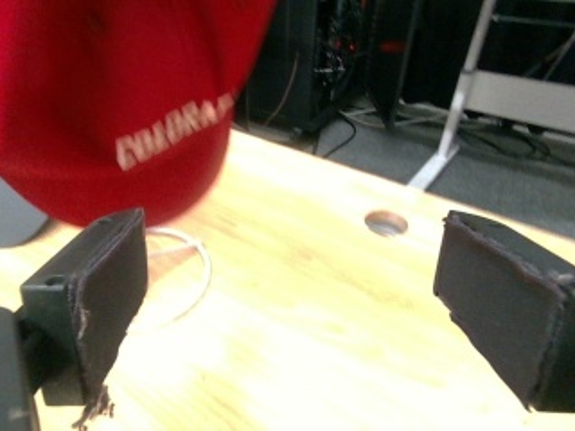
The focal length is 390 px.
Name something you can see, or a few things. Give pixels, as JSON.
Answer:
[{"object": "red cap", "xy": [70, 90]}]

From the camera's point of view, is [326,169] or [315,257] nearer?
[315,257]

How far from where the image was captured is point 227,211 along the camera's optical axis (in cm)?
47.8

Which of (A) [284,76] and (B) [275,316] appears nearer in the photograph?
(B) [275,316]

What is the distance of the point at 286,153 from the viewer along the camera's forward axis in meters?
0.593

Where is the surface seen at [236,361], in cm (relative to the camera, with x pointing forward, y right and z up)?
(32.0, -4.3, -12.1)

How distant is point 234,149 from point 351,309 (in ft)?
1.087

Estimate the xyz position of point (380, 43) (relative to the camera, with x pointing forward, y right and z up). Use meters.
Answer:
(1.870, 0.429, 0.806)

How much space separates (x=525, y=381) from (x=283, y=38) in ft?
5.633

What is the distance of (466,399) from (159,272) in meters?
0.293

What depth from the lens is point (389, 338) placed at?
34.5 centimetres

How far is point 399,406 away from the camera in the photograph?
0.979 ft

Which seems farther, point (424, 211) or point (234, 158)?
point (234, 158)

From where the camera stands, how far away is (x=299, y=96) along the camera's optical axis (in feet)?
5.758

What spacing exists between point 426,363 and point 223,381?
0.165 metres

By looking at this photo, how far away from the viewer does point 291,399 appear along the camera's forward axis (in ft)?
0.977

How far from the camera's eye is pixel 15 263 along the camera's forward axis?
396 millimetres

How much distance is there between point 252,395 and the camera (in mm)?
298
